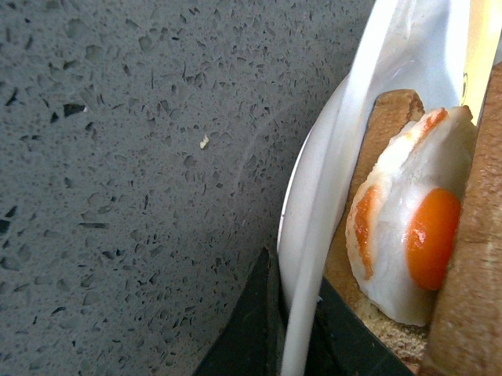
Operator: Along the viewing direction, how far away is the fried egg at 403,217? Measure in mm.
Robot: Close to 97 millimetres.
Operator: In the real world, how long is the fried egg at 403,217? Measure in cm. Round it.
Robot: Roughly 7 centimetres.
